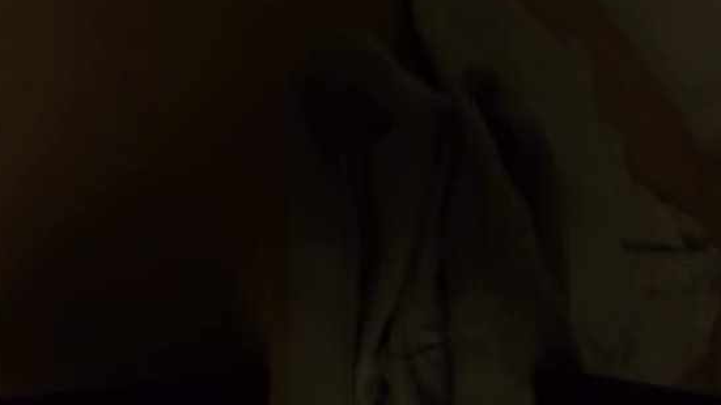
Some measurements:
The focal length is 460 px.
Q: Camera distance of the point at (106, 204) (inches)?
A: 4.0 inches
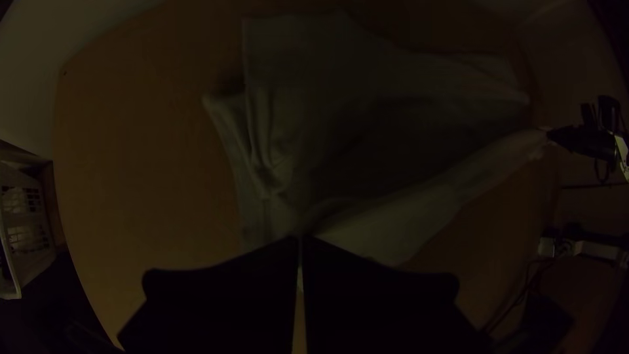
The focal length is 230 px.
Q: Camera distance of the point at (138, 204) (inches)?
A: 8.4 inches
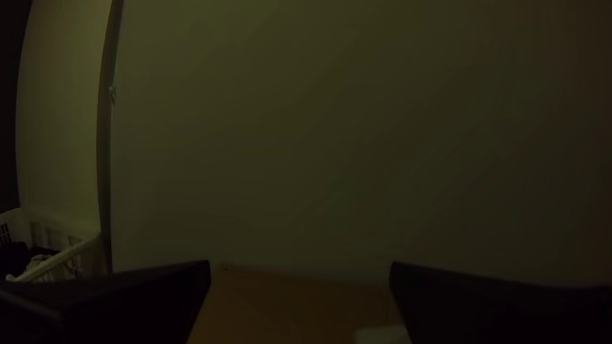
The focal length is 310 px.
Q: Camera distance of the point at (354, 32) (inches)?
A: 24.5 inches
